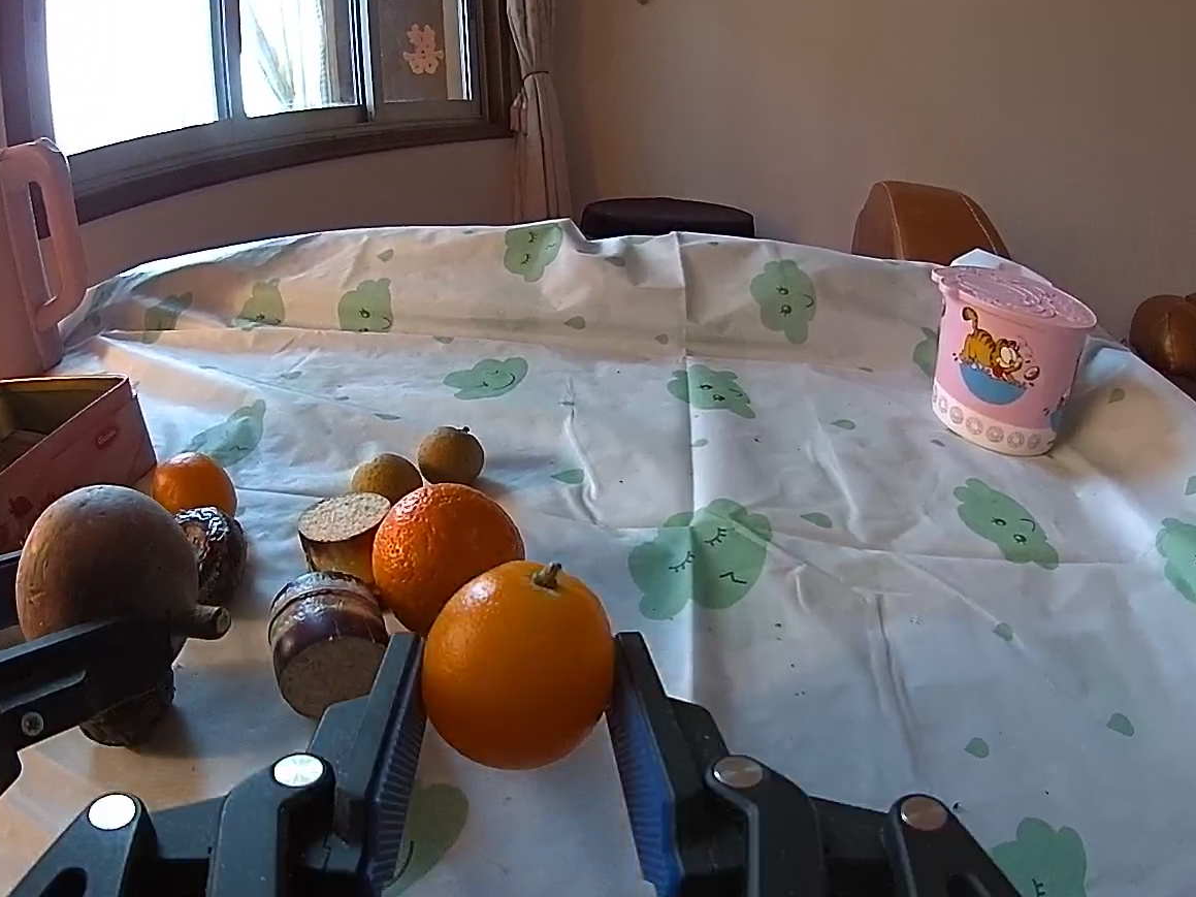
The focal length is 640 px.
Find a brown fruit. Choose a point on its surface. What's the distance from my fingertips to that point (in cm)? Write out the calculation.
Where the fingertips would meet: at (516, 660), depth ≈ 12.9 cm
Brown fruit: at (449, 456), depth ≈ 25.0 cm
Forward = object depth − fingertip depth = 25.0 − 12.9 = 12.1 cm
Right of the fingertips ≈ -2.5 cm
Down from the fingertips ≈ -4.8 cm
Total distance = √(forward² + right² + down²) = √(12.1² + (-2.5)² + (-4.8)²) = 13.3 cm
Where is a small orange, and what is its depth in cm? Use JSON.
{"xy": [191, 479], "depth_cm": 22.7}
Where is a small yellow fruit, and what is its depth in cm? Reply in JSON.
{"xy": [386, 475], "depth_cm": 23.6}
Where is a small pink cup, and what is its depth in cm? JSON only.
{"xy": [1010, 334], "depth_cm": 23.9}
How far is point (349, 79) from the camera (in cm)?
161.4
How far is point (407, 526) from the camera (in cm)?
17.5
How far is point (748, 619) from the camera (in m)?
0.185
